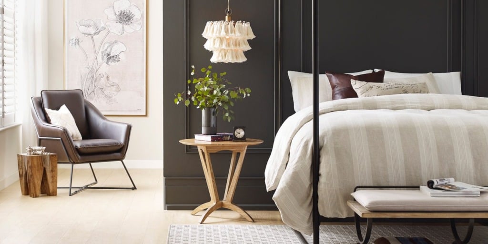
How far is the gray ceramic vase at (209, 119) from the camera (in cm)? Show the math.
Opposite edges: (209, 107), (209, 135)
Actual size: about 20.0 cm
Size in pixels = 135 - 107 = 28 px
Focal length: about 510 px
Distance = focal length * actual size / size in pixels = 510 * 20.0 / 28 = 364.3 cm
